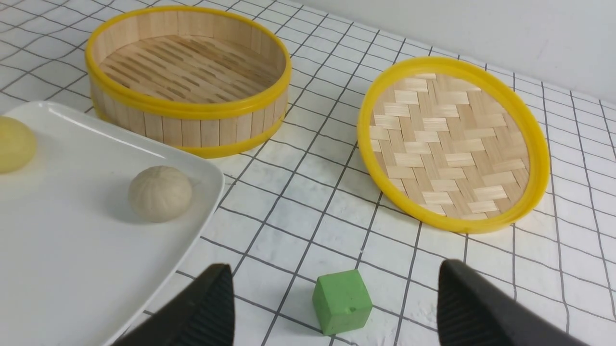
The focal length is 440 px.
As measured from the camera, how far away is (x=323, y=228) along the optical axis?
427mm

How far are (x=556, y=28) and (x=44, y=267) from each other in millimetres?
751

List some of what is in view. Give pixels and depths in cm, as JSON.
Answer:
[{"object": "plate", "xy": [72, 249], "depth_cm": 36.0}, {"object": "green cube", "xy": [341, 300], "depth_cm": 33.2}]

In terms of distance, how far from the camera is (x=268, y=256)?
1.286 feet

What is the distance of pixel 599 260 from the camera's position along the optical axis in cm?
45.7

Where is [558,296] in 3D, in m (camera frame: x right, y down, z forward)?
(0.227, 0.109, 0.414)

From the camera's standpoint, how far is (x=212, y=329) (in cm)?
9.8

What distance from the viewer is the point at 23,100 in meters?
0.49

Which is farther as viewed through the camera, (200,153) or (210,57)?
(210,57)

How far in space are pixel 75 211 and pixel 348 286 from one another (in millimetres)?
248

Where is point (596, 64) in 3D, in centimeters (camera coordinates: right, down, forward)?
(44.8, -18.8, 70.2)

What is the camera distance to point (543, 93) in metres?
0.71

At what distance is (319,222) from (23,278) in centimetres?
24.8

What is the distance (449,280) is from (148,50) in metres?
0.54

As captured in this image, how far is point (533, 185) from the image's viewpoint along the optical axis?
492 millimetres

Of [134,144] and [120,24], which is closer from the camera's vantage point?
[134,144]

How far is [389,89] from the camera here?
1.715 feet

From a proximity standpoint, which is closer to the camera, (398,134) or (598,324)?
(598,324)
